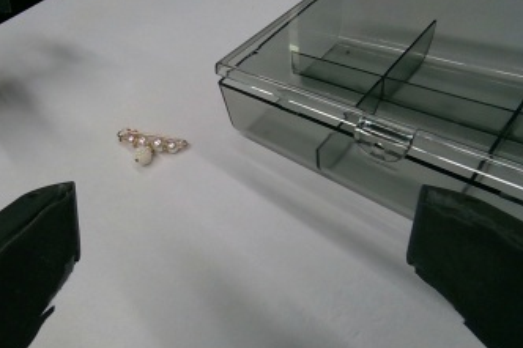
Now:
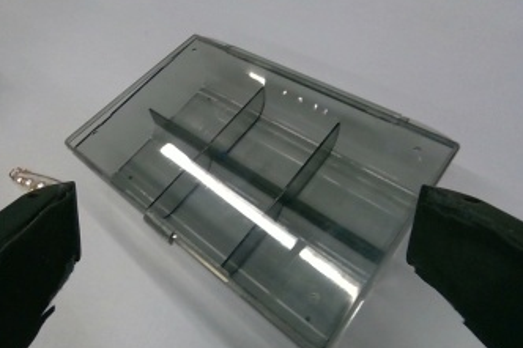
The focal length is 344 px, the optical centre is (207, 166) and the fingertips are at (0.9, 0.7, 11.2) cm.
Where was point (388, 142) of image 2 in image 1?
out of view
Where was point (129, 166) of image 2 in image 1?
[264, 121]
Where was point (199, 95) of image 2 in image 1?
[337, 48]
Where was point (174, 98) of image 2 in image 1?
[315, 45]
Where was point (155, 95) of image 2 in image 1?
[302, 32]
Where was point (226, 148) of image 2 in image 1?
[389, 92]
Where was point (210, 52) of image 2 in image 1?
out of view
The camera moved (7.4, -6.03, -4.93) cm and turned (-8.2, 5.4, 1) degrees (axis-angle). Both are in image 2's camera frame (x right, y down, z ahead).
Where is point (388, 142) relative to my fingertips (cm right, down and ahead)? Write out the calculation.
In image 1: out of view, so can't triangulate
Depth by eye ≈ 22.6 cm
Right of the camera = (x - centre x) · depth / focal length = (388 - 207) · 22.6 / 344 = 11.9 cm
Down from the camera = (y - centre y) · depth / focal length = (142 - 166) · 22.6 / 344 = -1.6 cm
From the fingertips = (right, down, depth) - fingertips = (11.9, -1.6, 22.6) - (0.9, 0.7, 11.2) = (11.0, -2.3, 11.4) cm
Between the fingers? no
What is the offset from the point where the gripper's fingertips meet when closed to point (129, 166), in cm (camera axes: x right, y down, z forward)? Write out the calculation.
In image 1: (264, 121)
Lens distortion: small
Without the rotation = (264, 121) rotated by (8.2, -5.4, -1) degrees = (231, 70)
Disparity in x = 231 - 129 = 102 px
Pixels from centre = 231 - 207 = 24 px
Depth = (focal length · move right - pixels from centre · move ahead) / disparity = (344 · 7.4 - 24 · (-4.93)) / 102 = (2545.6 - (-118.32)) / 102 = 2663.92 / 102 = 26.1 cm
Right of the camera = (x - centre x) · depth / focal length = (129 - 207) · 26.1 / 344 = -5.9 cm
Down from the camera = (y - centre y) · depth / focal length = (166 - 166) · 26.1 / 344 = 0.0 cm
From the fingertips = (right, down, depth) - fingertips = (-5.9, 0.0, 26.1) - (0.9, 0.7, 11.2) = (-6.8, -0.7, 14.9) cm
Between the fingers? no
